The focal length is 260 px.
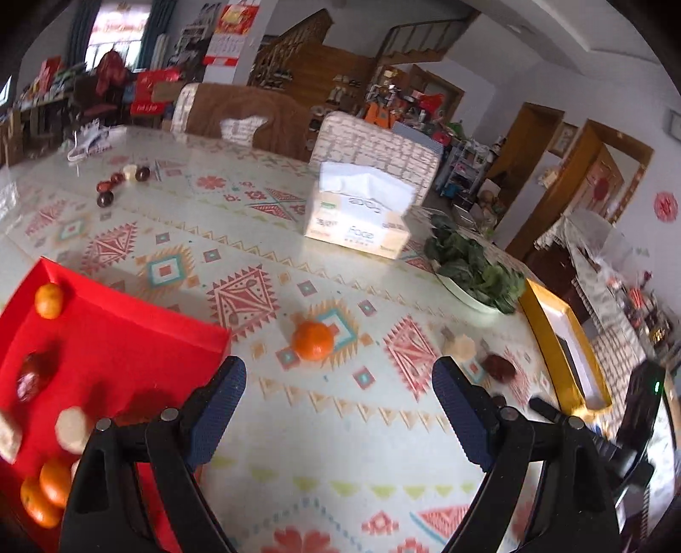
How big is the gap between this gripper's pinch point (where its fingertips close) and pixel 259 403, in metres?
0.095

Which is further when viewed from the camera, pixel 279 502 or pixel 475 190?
pixel 475 190

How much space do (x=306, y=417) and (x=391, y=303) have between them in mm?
177

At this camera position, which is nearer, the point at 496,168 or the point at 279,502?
the point at 279,502

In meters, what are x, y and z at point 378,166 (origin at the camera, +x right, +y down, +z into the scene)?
(0.125, -0.388, 0.775)

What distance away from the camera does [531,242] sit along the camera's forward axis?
216.2 cm

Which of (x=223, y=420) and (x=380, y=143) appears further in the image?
(x=380, y=143)

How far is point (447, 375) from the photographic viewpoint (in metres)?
0.094

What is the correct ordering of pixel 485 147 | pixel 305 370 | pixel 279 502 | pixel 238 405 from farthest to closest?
pixel 485 147
pixel 305 370
pixel 238 405
pixel 279 502

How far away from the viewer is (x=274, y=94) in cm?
61.7

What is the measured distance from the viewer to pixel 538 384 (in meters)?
0.306

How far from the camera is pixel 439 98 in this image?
2232mm

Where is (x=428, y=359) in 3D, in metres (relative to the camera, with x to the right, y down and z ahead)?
(0.098, 0.081, 0.271)

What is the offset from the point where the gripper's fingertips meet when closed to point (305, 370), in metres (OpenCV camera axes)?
(-0.029, 0.036, 0.084)

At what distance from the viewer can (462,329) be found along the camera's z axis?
331mm

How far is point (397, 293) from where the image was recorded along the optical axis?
1.095 ft

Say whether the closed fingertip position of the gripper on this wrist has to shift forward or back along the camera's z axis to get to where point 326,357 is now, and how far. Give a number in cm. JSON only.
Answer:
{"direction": "forward", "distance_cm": 10.1}

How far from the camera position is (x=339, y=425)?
18.9cm

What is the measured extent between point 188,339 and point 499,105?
5027 millimetres

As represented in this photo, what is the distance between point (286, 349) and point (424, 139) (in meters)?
2.800

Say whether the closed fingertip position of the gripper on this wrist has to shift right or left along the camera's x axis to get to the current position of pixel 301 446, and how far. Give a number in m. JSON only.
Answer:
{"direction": "left", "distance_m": 0.028}

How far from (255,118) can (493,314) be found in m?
0.802

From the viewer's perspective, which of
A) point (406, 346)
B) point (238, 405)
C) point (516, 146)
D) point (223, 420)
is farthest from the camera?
point (516, 146)

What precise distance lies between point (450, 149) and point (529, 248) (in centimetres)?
207.1

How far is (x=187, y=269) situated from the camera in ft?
0.786

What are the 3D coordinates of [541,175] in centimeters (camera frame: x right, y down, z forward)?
(224.9, -124.9, 208.2)

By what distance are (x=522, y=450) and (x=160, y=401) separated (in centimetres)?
20.8
